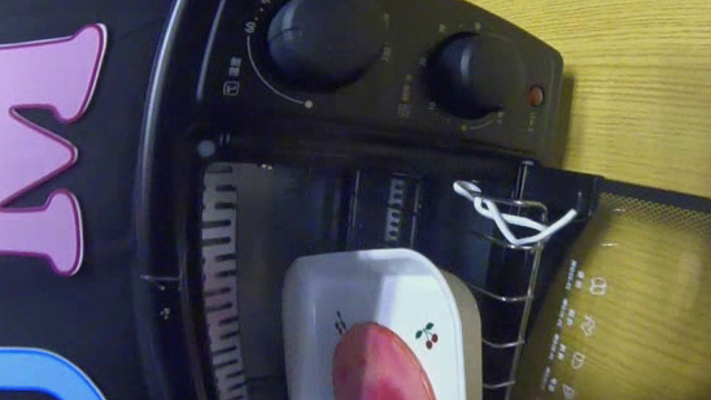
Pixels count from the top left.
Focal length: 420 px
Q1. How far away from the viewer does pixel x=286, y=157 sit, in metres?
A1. Approximately 0.140 metres.

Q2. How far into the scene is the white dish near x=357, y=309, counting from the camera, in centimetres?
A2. Approximately 20.5 centimetres.

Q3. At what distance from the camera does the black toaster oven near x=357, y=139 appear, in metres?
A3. Approximately 0.145 metres.

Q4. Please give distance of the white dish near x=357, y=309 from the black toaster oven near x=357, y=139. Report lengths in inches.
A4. Approximately 4.1 inches.

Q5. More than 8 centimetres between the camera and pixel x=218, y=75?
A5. Yes.

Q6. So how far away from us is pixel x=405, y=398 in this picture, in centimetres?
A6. Approximately 17.0 centimetres.

